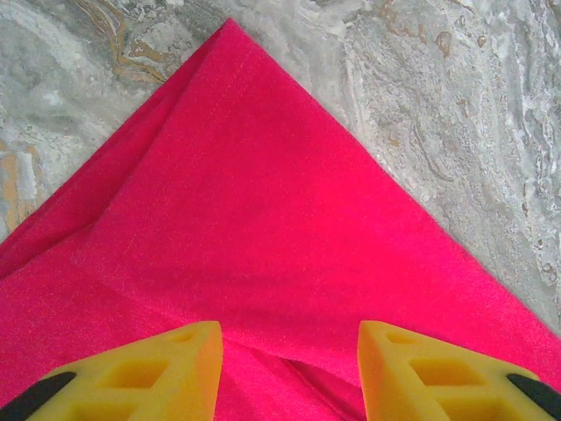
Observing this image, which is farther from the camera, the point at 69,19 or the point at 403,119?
the point at 403,119

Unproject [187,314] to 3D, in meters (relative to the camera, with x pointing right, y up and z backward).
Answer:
(-0.043, -0.046, -0.152)

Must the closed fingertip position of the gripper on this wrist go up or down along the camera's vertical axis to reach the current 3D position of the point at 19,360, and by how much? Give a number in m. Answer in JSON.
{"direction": "down", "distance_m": 0.026}

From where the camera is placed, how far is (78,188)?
142 millimetres

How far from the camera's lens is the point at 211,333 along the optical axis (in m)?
0.083

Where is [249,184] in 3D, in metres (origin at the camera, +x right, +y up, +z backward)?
(-0.017, 0.013, -0.169)

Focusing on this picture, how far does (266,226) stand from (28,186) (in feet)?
0.339

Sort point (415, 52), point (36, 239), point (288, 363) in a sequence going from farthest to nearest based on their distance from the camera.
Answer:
1. point (415, 52)
2. point (288, 363)
3. point (36, 239)

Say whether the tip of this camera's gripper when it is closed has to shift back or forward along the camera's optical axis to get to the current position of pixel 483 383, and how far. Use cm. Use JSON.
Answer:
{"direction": "back", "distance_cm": 3.2}

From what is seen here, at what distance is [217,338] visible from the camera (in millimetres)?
89

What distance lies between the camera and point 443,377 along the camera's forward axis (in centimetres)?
7.1

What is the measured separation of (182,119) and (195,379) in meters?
0.116

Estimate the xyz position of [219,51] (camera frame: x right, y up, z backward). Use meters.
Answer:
(-0.030, 0.073, -0.156)

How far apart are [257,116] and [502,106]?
7.31 inches

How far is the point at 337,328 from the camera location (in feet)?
0.623

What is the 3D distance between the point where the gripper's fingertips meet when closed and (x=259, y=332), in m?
0.082

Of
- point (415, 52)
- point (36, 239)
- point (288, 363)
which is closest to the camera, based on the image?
point (36, 239)

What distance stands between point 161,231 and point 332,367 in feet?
0.382

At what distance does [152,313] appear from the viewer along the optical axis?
0.154m

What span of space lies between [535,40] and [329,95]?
18.1cm

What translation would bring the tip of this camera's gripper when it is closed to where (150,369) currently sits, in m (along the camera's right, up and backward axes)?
(-0.030, 0.002, 0.021)

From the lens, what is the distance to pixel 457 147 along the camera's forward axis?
0.228 metres

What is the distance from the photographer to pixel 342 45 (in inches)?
7.50

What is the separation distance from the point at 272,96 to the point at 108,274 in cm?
11.0

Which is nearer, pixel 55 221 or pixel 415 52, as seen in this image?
pixel 55 221

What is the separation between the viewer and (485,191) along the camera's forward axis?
0.789 ft

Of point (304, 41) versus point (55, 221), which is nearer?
point (55, 221)
